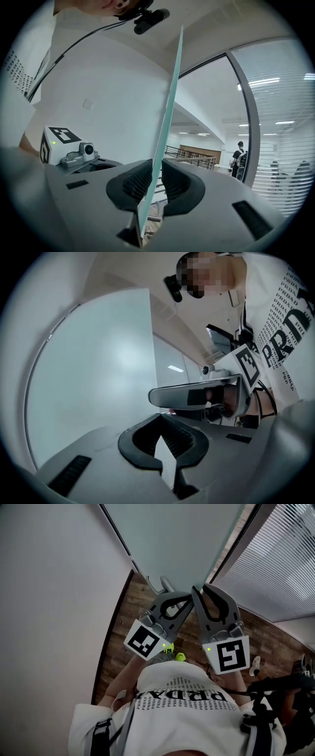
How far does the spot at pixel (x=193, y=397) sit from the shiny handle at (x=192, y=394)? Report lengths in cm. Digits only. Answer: 0.4
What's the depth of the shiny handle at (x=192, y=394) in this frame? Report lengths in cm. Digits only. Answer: 8.8
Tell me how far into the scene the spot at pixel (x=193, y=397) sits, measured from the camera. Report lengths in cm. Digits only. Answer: 8.7
